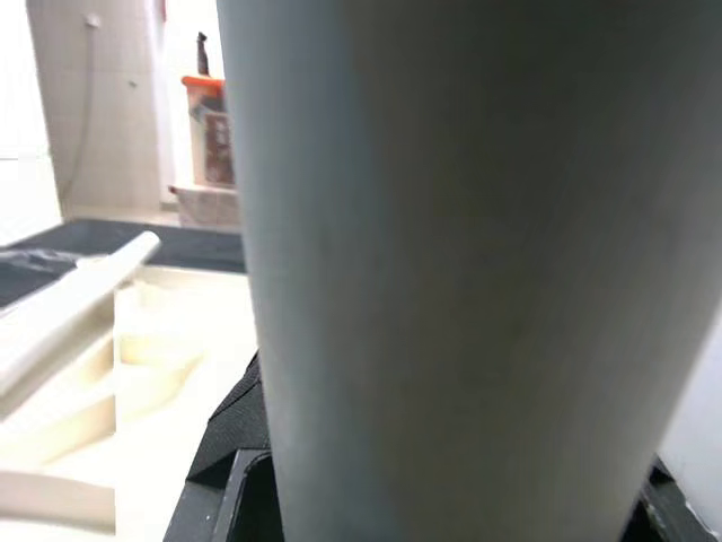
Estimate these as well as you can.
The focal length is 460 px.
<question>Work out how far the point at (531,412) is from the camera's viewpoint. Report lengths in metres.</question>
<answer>roughly 0.047 metres</answer>
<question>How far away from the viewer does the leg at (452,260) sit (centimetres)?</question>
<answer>roughly 4.1 centimetres</answer>
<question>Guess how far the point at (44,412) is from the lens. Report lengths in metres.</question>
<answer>roughly 0.327 metres</answer>
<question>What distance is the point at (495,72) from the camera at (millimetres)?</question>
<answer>roughly 36 millimetres</answer>
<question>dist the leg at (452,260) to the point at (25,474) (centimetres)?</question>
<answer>roughly 33.5 centimetres</answer>
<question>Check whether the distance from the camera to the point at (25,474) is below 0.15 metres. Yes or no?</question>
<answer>no</answer>
